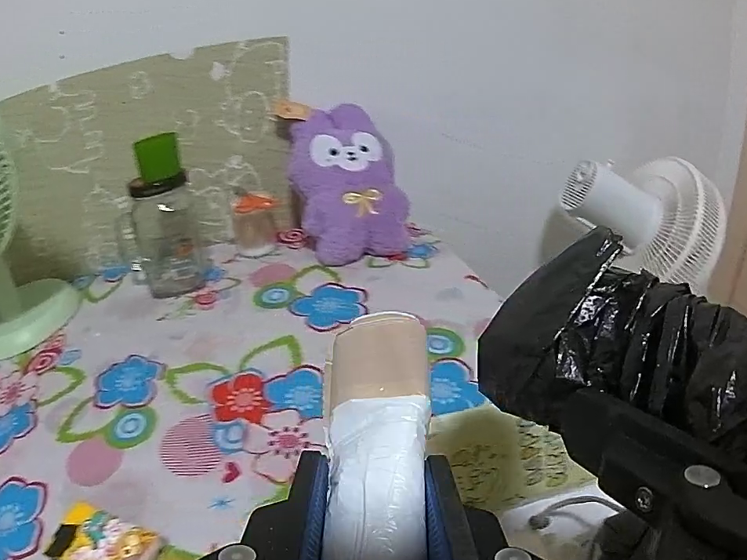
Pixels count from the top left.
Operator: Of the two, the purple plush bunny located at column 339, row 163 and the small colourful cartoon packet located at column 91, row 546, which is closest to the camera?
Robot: The small colourful cartoon packet.
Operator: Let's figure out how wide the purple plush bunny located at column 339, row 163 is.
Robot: ~11.9 cm.
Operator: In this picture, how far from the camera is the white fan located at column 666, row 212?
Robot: ~63.3 cm.
